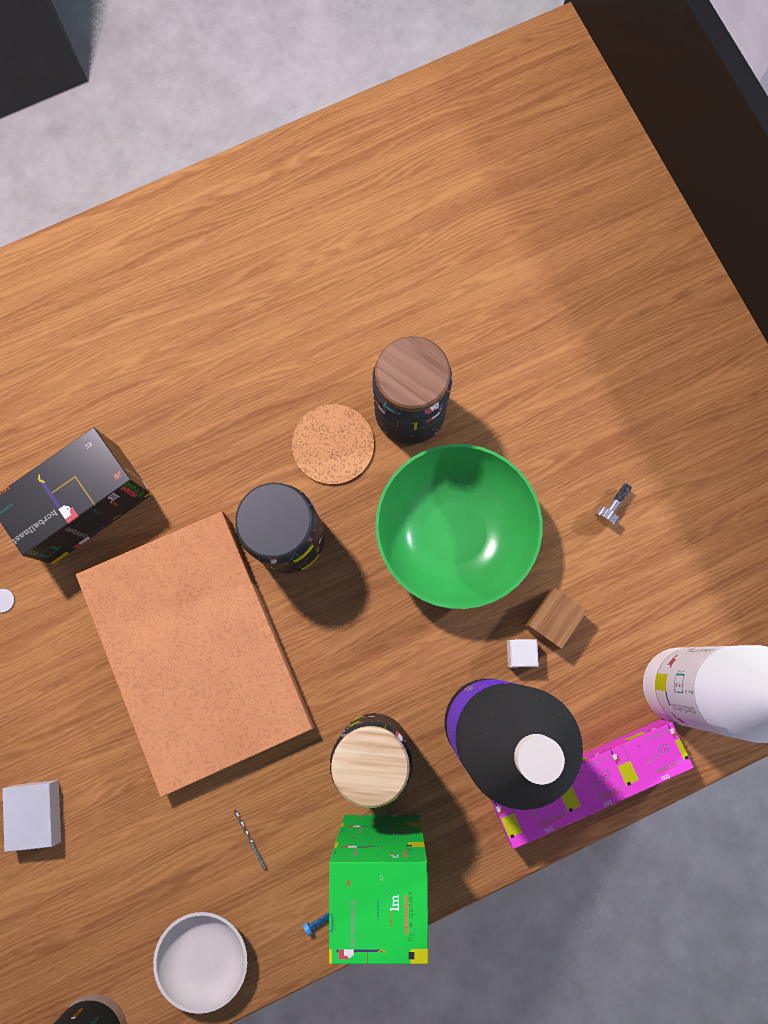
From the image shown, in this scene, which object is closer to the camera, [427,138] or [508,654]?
[508,654]

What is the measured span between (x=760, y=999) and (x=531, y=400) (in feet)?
4.076

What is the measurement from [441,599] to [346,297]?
1.144 ft

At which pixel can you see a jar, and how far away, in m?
(371,761), 0.710 m

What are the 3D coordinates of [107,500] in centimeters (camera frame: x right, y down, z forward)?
(-27.0, -1.1, 82.9)

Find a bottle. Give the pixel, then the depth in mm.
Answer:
(514, 742), 573 mm

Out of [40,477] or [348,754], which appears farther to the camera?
[40,477]

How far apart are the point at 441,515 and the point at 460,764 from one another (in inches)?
9.89

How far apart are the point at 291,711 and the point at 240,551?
171 millimetres

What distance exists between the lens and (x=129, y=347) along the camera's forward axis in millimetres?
924

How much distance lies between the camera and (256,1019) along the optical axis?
1496mm

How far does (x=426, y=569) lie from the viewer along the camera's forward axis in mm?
870

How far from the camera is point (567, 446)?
0.900 m

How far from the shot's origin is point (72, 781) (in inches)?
33.39

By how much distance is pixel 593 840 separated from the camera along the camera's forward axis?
83.3 centimetres

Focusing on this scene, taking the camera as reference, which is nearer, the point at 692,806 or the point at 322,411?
the point at 322,411

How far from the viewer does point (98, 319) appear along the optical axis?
3.051ft

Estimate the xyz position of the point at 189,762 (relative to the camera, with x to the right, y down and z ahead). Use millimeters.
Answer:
(-189, 244, 827)

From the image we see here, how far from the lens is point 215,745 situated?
0.830 meters
